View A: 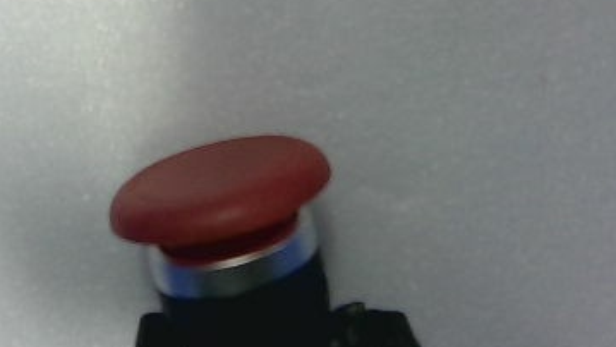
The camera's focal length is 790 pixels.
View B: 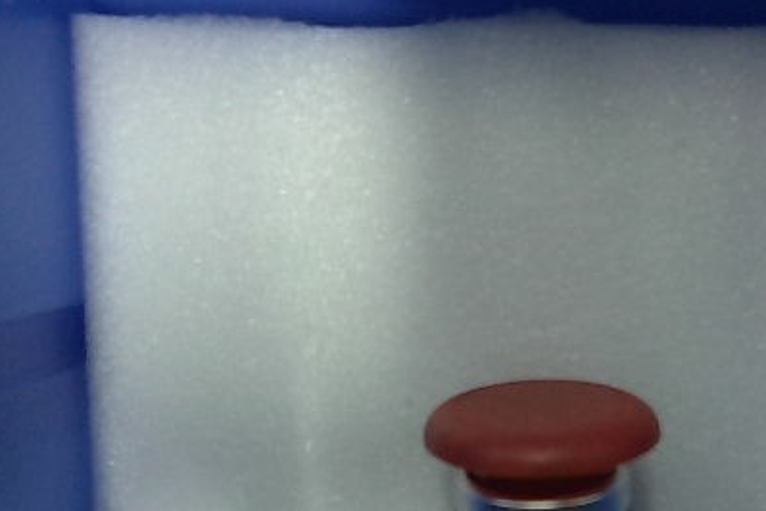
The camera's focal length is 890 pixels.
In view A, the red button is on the left.
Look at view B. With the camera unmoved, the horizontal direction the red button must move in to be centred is left.
